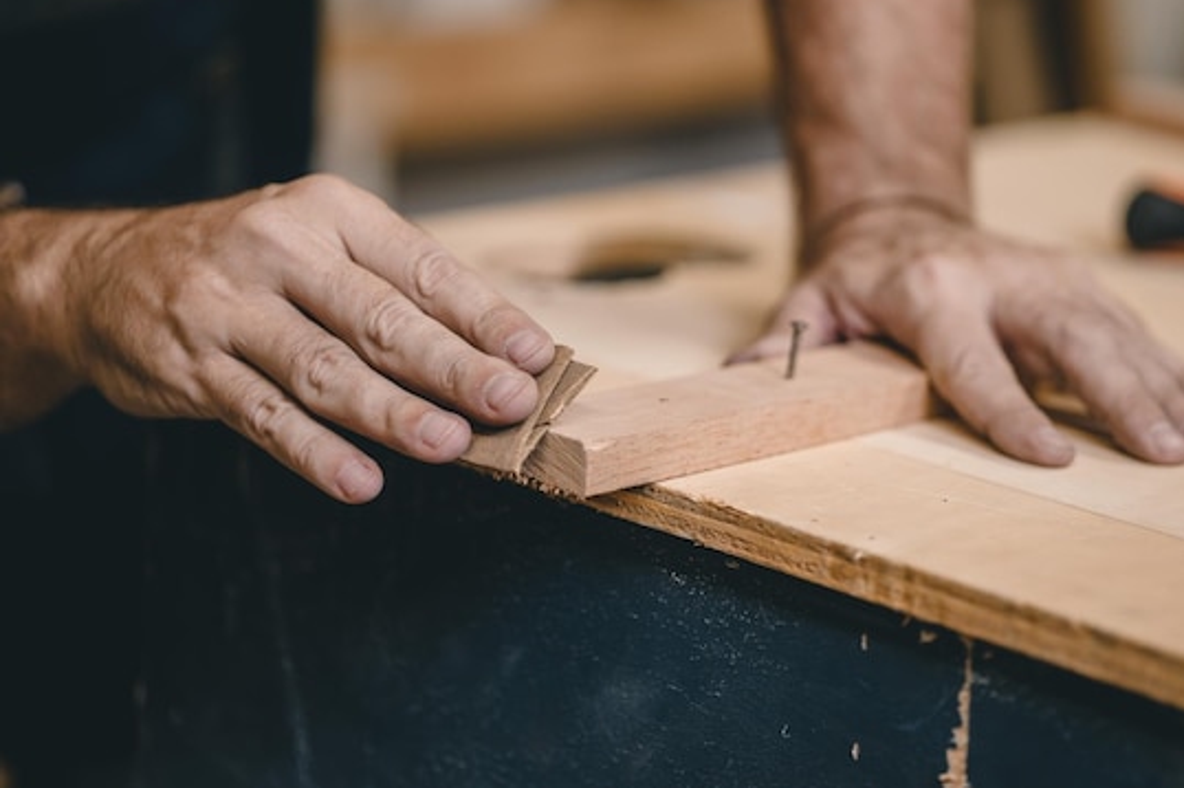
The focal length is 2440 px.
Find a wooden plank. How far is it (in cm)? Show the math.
Pixel: (725, 419)
Edge pixels: (527, 463), (923, 375)
Size in pixels = sqrt((923 - 527)^2 + (463 - 375)^2) = 406 px
Actual size ≈ 16.0 cm
Distance = focal length * actual size / size in pixels = 2440 * 16.0 / 406 = 96.2 cm
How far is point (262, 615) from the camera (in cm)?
107.5
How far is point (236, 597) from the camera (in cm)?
108.7
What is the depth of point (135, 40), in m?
1.313
